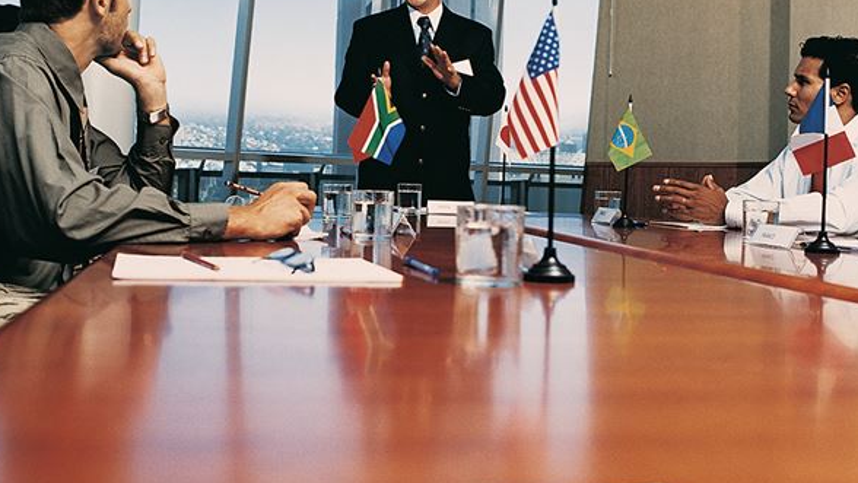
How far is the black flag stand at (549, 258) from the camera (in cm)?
157.1
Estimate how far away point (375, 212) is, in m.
2.38
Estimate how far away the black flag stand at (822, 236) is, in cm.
238.7
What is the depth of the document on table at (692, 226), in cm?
340.3
